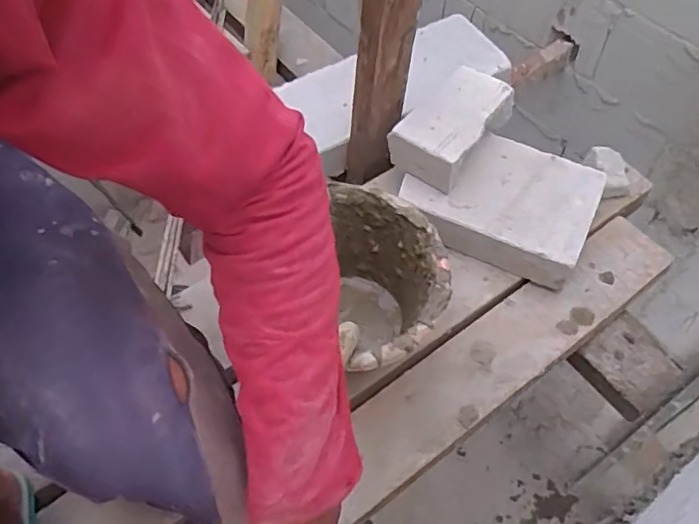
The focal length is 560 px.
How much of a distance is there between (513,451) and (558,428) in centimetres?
24.1

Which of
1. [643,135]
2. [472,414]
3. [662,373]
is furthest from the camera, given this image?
[643,135]

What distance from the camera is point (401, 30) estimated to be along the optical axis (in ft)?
2.635

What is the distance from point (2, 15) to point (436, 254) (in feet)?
1.897

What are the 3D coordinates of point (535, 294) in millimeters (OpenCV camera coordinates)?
(287, 50, 862)

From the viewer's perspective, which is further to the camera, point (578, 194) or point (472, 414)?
point (578, 194)

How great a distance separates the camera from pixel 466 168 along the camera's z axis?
89.5 cm

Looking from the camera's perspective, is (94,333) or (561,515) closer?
(94,333)

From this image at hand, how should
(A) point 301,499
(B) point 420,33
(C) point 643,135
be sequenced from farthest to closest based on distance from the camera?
(C) point 643,135
(B) point 420,33
(A) point 301,499

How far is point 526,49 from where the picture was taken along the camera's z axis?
1440 mm

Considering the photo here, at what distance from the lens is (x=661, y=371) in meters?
0.851

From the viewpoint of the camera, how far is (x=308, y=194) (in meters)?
0.340

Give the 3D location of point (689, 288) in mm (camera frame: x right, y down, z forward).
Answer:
(848, 67, 1372)

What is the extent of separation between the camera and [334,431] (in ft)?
1.177

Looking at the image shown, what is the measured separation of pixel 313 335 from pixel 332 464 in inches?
3.22

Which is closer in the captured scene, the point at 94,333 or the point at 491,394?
the point at 94,333

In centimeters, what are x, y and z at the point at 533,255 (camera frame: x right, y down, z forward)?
(27.0, -1.0, 81.8)

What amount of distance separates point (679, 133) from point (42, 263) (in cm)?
124.8

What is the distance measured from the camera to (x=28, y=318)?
0.349 meters

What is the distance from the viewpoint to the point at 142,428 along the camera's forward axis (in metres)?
0.338

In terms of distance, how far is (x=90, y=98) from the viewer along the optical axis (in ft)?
0.771

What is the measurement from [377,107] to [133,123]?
710 millimetres

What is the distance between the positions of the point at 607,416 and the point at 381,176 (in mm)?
1590
